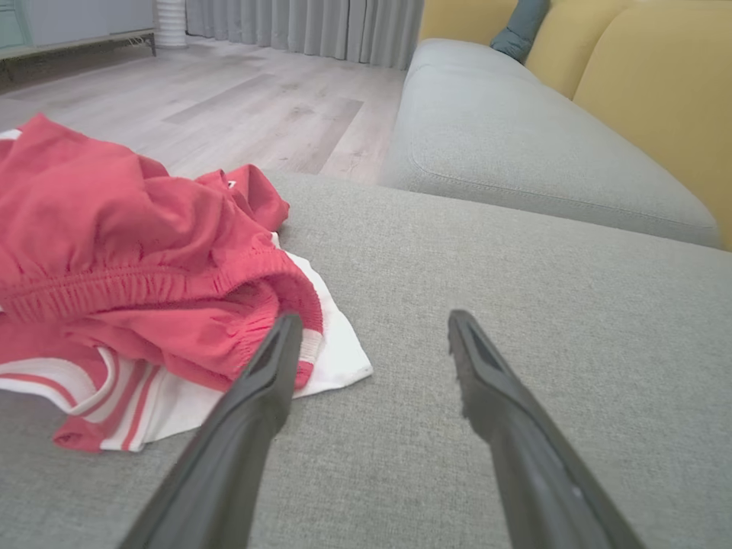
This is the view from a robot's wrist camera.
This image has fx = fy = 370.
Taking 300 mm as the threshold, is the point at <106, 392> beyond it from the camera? no
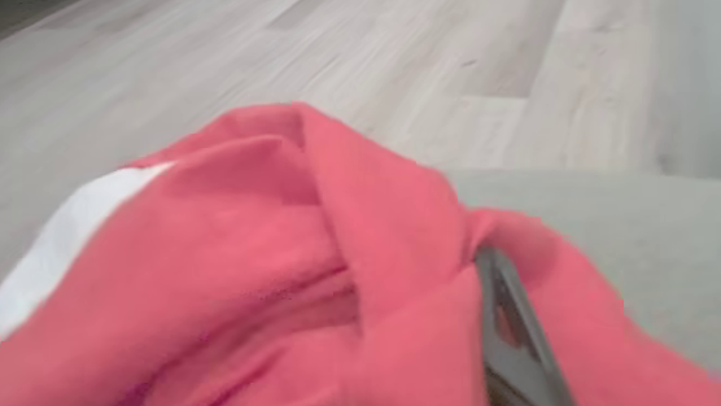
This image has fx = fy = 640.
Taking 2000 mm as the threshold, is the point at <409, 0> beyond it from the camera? no
